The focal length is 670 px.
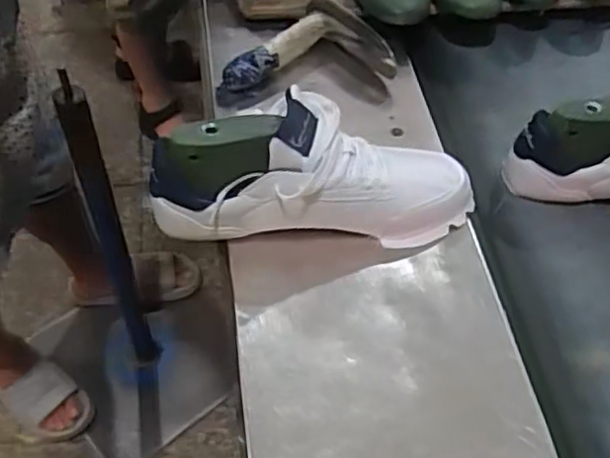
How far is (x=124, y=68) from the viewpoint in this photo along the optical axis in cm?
183.7

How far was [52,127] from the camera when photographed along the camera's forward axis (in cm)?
96.7

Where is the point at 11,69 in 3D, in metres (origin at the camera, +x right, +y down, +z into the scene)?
(-0.367, -0.198, 0.854)

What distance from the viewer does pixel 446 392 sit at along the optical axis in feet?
1.82

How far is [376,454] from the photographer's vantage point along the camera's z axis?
0.52m

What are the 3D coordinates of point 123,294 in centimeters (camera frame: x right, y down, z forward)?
(-36.7, 13.4, 136.3)

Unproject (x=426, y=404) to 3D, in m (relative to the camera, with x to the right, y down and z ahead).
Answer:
(0.100, 0.145, 0.548)

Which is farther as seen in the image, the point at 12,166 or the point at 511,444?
the point at 12,166

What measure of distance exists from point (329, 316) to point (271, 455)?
133 millimetres

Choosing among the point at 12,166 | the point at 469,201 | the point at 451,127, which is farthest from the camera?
the point at 12,166

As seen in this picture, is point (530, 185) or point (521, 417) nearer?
point (521, 417)

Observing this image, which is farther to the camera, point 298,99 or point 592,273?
point 592,273

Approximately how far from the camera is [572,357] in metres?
0.61

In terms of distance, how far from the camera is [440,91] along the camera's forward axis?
0.81 m

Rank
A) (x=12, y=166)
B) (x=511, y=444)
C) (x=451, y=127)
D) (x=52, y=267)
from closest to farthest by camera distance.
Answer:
(x=511, y=444) < (x=451, y=127) < (x=12, y=166) < (x=52, y=267)

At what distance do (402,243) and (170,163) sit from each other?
22.8 centimetres

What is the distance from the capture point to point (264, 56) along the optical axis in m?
0.75

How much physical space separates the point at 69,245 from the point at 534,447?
959 mm

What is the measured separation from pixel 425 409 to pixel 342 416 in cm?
6.9

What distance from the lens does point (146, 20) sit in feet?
4.42

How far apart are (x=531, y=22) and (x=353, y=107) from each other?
285mm

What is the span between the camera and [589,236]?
27.54 inches

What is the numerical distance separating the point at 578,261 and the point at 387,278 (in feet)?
0.70
